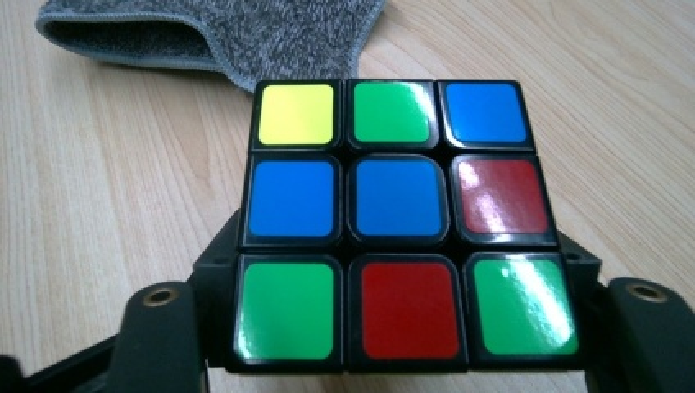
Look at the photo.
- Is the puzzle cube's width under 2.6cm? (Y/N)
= N
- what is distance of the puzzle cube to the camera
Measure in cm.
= 7.0
